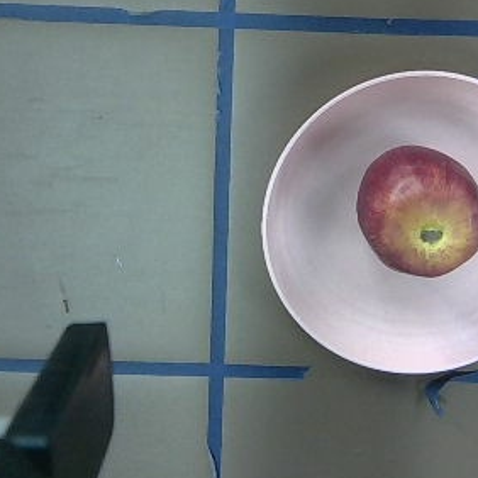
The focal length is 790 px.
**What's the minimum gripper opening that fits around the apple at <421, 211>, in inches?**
2.7 in.

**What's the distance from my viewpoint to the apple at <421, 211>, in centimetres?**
43.6 cm.

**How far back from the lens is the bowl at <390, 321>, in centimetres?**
52.1 cm.

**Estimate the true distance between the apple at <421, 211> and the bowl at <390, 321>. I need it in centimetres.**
11.6 cm.

